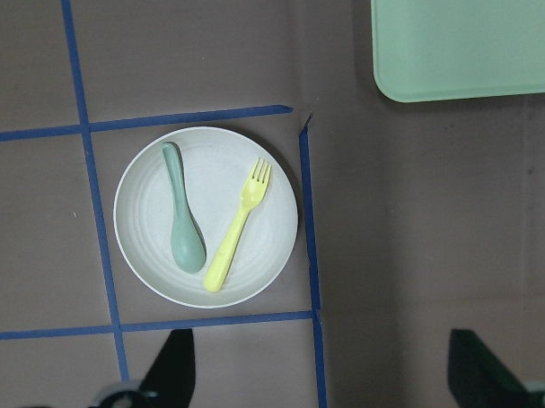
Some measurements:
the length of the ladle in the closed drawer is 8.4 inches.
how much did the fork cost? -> i can't tell what the fork cost from a photo.
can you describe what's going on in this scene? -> a white plate holding a yellow fork and a grey-green utensil sits on a greyish-brown surface marked with blue tape lines. part of a mint-green tray shows in the top right corner, and dark gripper parts are visible along the bottom edge.
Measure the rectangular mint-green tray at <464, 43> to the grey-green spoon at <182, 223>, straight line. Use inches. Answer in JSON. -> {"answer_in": 14.2}
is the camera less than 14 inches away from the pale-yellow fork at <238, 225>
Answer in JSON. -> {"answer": false}
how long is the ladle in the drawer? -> 8.4 inches
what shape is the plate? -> the plate is round.
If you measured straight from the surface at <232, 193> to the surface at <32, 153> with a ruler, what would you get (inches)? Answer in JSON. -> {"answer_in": 9.1}
